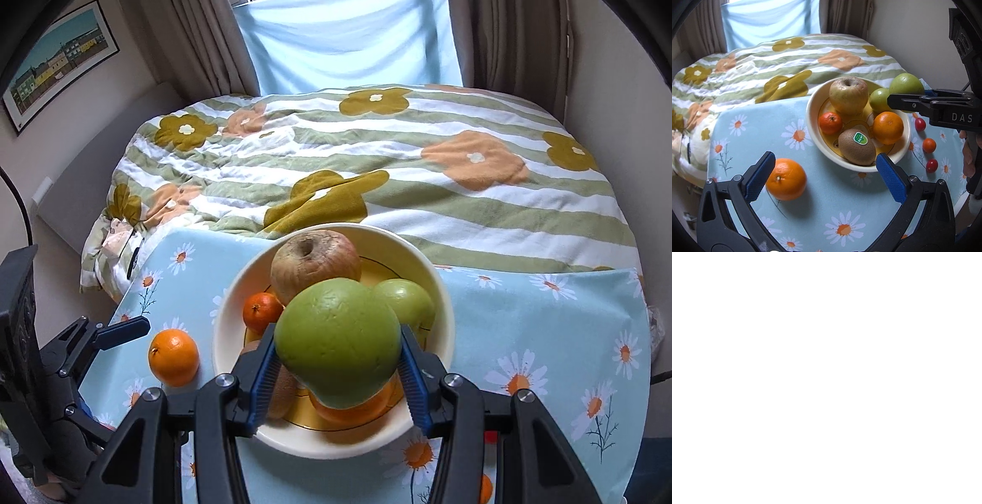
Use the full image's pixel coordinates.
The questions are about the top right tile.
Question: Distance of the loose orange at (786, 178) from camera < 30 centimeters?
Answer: yes

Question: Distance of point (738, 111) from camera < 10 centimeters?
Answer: no

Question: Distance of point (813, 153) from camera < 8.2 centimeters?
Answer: no

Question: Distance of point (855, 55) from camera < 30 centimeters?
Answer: no

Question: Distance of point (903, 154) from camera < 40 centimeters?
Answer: yes

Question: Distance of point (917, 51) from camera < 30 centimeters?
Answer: no

